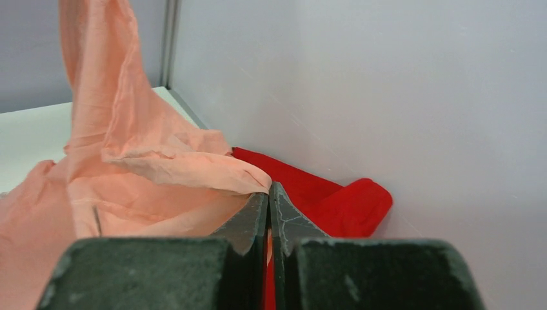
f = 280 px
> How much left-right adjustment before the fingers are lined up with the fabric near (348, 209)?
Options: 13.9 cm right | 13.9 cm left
13.9 cm right
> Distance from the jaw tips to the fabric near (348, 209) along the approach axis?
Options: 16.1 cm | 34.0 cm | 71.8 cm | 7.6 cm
16.1 cm
